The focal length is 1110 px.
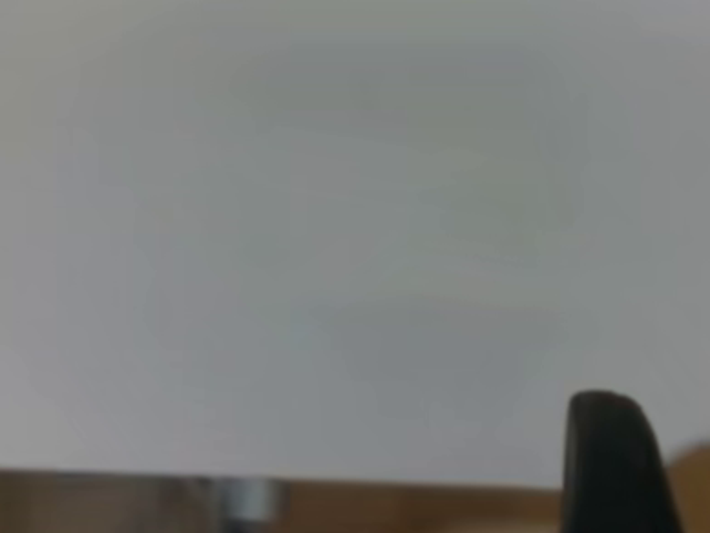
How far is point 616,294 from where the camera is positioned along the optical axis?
47.3 centimetres

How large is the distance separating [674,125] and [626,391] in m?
0.12

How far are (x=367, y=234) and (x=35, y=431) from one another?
6.29 inches

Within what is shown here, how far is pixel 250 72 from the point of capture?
51.3 cm

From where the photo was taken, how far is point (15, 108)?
1.695 ft

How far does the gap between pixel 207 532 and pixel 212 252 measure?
97.6cm

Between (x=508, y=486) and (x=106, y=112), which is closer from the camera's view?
(x=508, y=486)

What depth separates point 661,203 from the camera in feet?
1.58

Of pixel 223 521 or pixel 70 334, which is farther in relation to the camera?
pixel 223 521

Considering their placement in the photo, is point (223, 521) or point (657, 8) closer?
point (657, 8)

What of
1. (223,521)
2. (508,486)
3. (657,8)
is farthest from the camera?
(223,521)

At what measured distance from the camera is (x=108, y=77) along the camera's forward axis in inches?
20.38

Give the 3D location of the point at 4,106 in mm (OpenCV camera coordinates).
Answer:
(-158, -73, 517)

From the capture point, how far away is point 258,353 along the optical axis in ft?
1.57

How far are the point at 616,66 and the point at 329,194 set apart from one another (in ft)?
0.47

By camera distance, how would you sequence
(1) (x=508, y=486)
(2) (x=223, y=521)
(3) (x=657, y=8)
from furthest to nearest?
(2) (x=223, y=521) → (3) (x=657, y=8) → (1) (x=508, y=486)

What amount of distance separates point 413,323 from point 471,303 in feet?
0.09

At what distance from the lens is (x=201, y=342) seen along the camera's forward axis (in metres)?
0.48

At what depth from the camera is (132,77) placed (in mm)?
517

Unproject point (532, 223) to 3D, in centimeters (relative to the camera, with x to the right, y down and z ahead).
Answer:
(7.7, -1.9, 48.4)

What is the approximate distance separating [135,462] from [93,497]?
39.47 inches

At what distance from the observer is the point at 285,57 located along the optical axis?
514mm

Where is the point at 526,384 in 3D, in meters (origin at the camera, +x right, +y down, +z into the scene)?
(0.072, 0.049, 0.466)
